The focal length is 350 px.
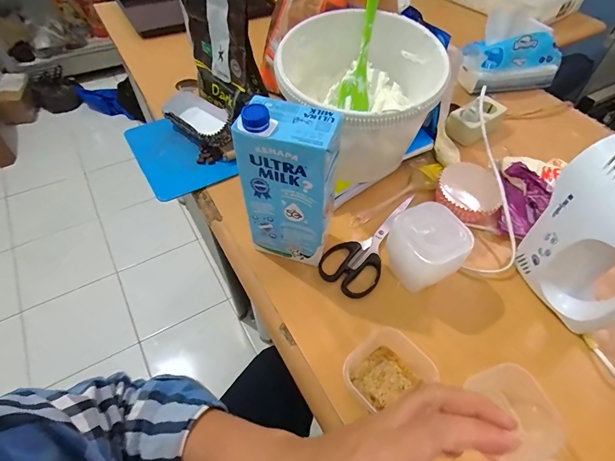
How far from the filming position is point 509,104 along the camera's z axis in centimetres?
68.3

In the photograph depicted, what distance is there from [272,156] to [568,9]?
1.12 meters

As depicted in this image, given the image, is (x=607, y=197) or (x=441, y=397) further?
(x=607, y=197)

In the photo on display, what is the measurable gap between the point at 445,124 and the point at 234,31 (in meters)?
0.38

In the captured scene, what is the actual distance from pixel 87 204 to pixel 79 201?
40 mm

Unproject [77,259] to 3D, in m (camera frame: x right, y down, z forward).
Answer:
(-0.953, 0.119, 1.508)

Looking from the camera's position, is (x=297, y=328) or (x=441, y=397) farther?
(x=297, y=328)

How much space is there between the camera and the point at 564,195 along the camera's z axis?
360mm

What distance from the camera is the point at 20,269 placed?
55.93 inches

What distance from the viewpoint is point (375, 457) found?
0.18 metres

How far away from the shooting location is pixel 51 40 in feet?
6.39

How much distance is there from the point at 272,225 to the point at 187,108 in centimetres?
36.2

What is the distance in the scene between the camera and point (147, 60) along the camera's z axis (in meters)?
0.90

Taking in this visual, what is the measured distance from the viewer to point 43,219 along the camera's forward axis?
4.640 feet

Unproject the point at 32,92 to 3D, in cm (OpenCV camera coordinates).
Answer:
(-136.5, -68.5, 181.3)

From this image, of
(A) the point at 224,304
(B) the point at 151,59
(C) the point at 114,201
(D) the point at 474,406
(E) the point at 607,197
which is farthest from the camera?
(C) the point at 114,201

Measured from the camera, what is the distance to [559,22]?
3.161ft

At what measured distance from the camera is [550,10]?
89.0 cm

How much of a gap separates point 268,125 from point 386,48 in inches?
11.61

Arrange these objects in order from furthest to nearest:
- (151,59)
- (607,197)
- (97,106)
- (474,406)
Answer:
(97,106)
(151,59)
(607,197)
(474,406)

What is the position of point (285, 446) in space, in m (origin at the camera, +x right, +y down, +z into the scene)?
(-0.013, 0.135, 0.220)

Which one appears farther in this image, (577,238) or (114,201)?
(114,201)

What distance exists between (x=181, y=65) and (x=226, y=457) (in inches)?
40.57
